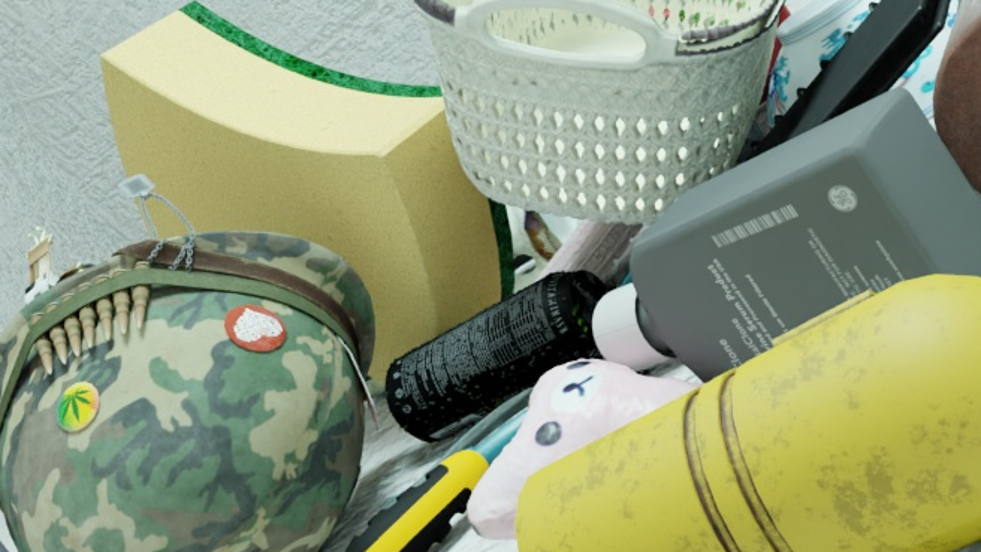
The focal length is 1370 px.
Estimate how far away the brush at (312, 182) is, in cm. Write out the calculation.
Edges: (150, 25), (490, 305)
Physical span across the view: about 26.9 cm
Apparent span = sqrt((490 - 150)^2 + (305 - 25)^2) = 440 px
Distance from the camera = focal length * physical span / apparent span = 1370 * 26.9 / 440 = 83.8 cm
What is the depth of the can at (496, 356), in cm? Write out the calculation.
Edges: (389, 408), (611, 287)
Physical span across the view: about 13.6 cm
Apparent span = sqrt((611 - 389)^2 + (408 - 287)^2) = 253 px
Distance from the camera = focal length * physical span / apparent span = 1370 * 13.6 / 253 = 73.6 cm
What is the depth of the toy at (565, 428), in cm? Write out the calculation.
Edges: (478, 534), (669, 378)
Physical span across the view: about 9.6 cm
Apparent span = sqrt((669 - 478)^2 + (534 - 378)^2) = 247 px
Distance from the camera = focal length * physical span / apparent span = 1370 * 9.6 / 247 = 53.2 cm
